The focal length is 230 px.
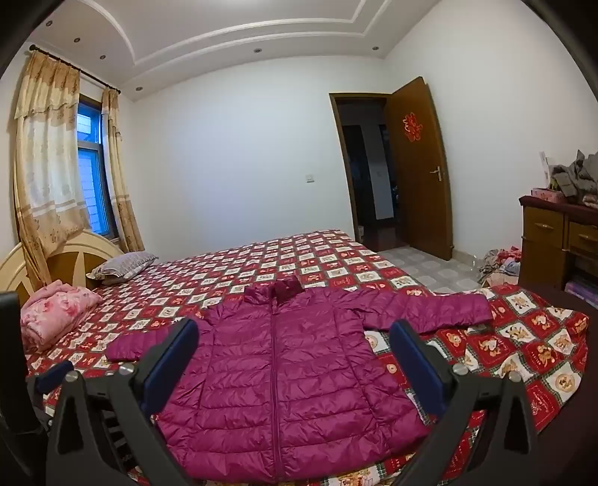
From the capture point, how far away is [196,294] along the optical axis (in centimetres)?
90.9

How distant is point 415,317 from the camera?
1.510ft

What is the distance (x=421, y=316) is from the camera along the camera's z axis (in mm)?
458

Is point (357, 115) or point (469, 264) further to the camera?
point (357, 115)

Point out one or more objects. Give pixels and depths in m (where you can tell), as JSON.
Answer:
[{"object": "open door", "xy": [419, 168], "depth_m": 2.217}, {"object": "wooden cabinet", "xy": [557, 239]}]

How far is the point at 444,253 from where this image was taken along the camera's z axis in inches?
84.71

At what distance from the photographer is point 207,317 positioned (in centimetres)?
63.9

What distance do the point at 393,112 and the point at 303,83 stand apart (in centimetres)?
116.8

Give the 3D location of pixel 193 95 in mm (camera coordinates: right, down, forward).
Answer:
(-1197, -1943, 2085)

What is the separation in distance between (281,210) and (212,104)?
5.123 ft

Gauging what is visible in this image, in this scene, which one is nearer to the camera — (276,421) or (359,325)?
(276,421)

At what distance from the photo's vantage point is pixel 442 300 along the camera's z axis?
1.546 ft

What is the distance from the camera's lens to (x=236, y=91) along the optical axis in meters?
2.14

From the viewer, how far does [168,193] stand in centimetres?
233.2

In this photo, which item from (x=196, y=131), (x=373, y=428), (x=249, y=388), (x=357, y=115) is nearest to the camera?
(x=373, y=428)

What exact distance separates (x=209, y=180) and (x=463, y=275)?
110.56 inches

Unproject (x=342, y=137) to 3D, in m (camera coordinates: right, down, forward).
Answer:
(0.585, -1.396, 2.401)

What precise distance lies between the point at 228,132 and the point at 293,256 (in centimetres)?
189.4
